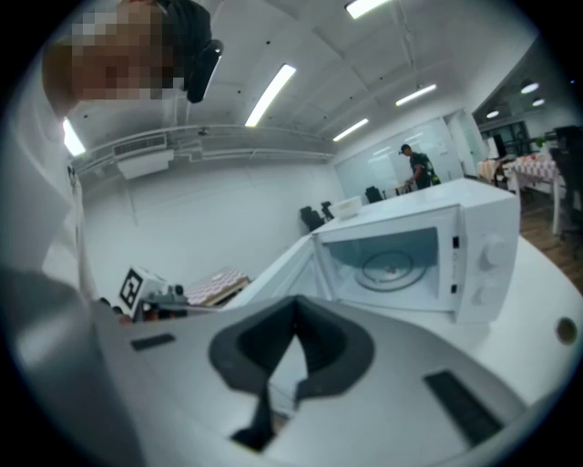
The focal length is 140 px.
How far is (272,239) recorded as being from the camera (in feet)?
11.180

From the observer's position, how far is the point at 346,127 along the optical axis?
430.8cm

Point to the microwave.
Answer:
(410, 265)

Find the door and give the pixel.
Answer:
(283, 269)

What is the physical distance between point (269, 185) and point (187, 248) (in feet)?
8.217

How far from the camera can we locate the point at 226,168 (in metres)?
3.008

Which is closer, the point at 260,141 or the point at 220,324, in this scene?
the point at 220,324

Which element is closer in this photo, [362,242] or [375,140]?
[362,242]

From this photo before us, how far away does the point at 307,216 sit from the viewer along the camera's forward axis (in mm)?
3515

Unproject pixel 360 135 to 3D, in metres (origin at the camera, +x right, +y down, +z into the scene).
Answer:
(2.440, -3.472, 4.304)

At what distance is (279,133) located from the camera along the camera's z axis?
371.1cm

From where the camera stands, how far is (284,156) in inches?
150.76

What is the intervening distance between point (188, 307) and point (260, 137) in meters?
4.263

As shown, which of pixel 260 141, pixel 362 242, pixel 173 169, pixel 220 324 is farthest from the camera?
pixel 260 141

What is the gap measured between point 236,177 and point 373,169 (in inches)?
178.99

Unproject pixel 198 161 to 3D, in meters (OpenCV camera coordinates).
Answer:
(-2.238, -1.523, 2.601)

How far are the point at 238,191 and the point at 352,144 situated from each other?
457.2cm

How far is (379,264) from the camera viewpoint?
1.459ft

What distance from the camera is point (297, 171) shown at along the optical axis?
172.43 inches
